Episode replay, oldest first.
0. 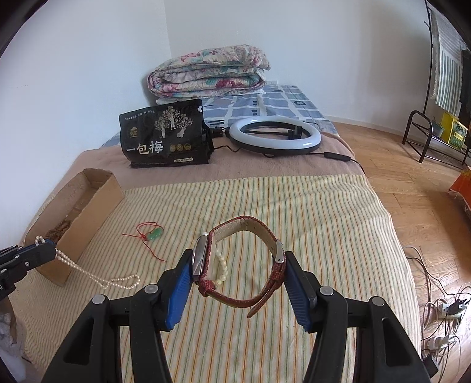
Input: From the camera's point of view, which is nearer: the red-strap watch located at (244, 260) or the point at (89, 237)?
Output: red-strap watch located at (244, 260)
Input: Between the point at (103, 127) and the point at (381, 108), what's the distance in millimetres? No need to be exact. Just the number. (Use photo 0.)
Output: 2140
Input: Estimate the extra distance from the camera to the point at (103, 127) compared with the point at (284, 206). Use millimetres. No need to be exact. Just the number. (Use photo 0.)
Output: 422
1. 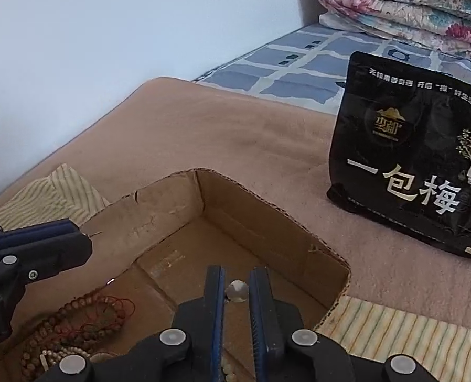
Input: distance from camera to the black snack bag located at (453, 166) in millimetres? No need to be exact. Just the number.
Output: 229
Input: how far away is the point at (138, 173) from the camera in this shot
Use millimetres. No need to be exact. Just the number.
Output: 379
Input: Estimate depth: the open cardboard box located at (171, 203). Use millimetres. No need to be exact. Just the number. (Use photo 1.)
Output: 280
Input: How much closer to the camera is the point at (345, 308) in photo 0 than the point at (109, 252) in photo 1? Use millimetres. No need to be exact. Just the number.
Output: 196
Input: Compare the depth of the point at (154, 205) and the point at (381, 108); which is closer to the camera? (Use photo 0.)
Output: point at (154, 205)
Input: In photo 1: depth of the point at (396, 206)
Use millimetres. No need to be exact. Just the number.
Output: 268
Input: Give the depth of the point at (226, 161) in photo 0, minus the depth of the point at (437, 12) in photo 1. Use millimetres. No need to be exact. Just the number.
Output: -267
